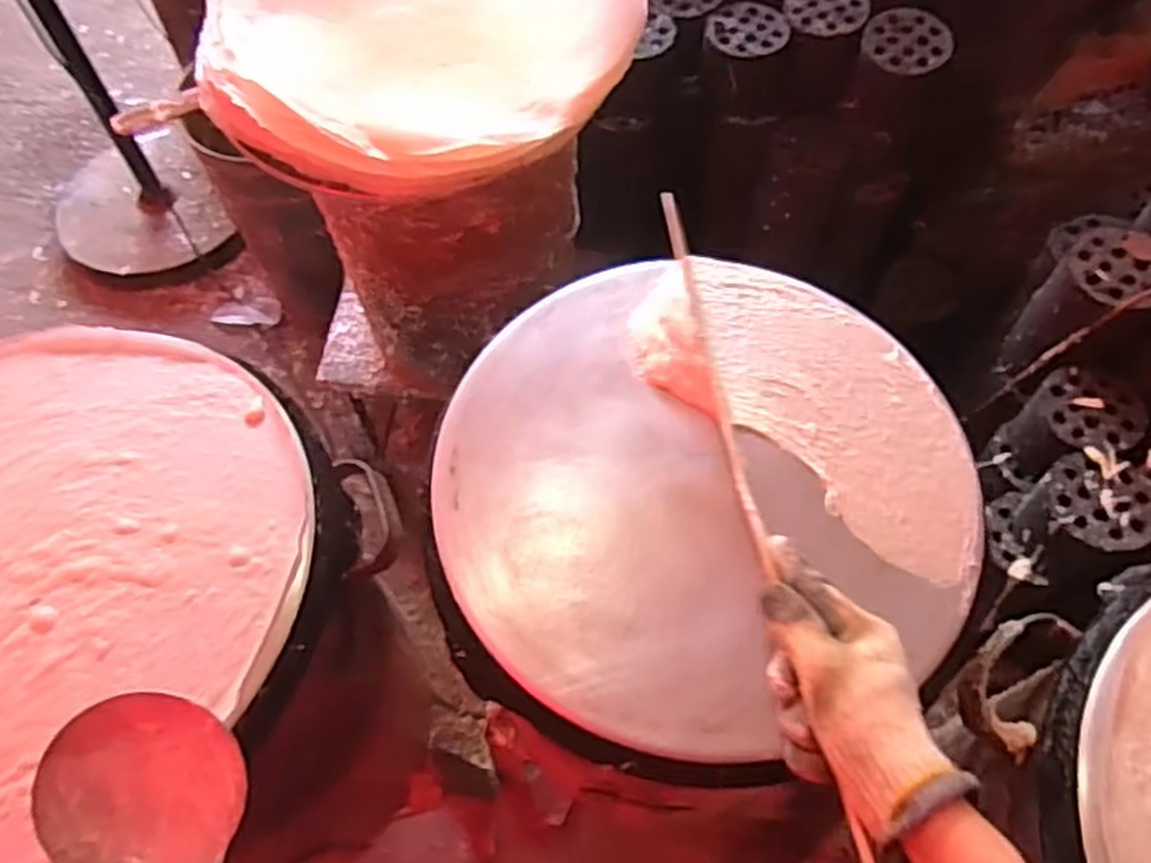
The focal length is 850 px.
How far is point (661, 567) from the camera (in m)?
0.576
